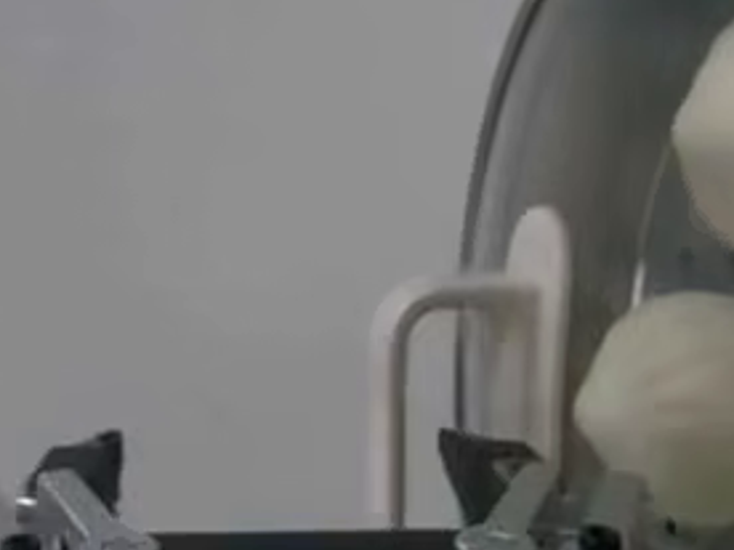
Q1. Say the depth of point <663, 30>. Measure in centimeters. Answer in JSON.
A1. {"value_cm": 29}

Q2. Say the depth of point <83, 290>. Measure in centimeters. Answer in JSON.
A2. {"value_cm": 54}

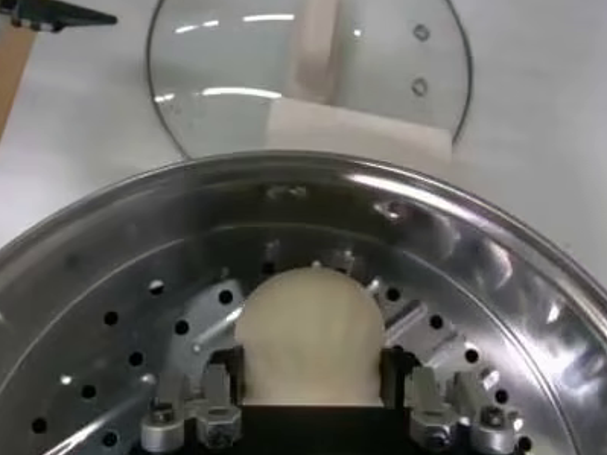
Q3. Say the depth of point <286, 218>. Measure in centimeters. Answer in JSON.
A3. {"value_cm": 23}

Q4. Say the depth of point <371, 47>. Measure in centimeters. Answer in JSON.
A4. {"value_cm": 45}

